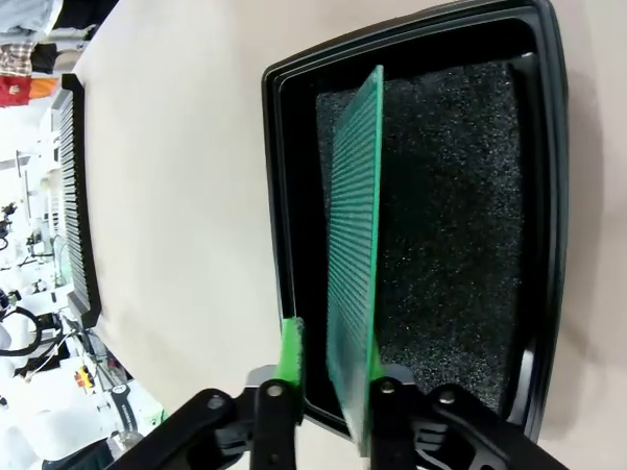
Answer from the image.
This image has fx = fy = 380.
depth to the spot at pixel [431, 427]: 8.7 centimeters
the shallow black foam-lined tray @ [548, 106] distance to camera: 9.7 centimeters
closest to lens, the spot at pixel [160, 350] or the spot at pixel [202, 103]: the spot at pixel [202, 103]
